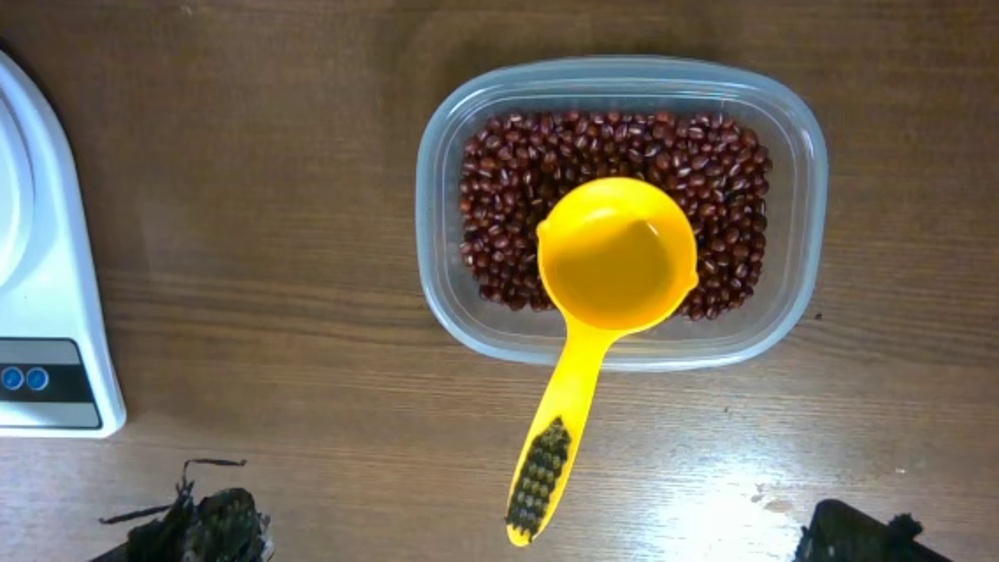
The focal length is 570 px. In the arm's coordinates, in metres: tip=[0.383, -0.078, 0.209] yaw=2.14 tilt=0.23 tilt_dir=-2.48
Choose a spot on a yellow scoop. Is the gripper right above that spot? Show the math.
Yellow scoop: at (606, 288)
Going straight down, the gripper lands at: (547, 313)
Offset right in the picture ≈ 0.024 m
Offset up in the picture ≈ 0.018 m
Picture right, in the arm's axes = (cos(yaw), sin(yaw)) = (cos(2.14), sin(2.14)) = (-0.539, 0.842)
Picture up, in the arm's axes = (-sin(yaw), cos(yaw)) = (-0.842, -0.539)
Move = offset right * picture right + offset up * picture up = 0.024 * (-0.539, 0.842) + 0.018 * (-0.842, -0.539) = (-0.028, 0.011) m
Target = tip + move = (0.383, -0.078) + (-0.028, 0.011) = (0.355, -0.067) m
Distance to move = sqrt((-0.028)^2 + 0.011^2) = 0.030 m
Lined up (within 0.02 m)? 0.030 >= 0.02, so no
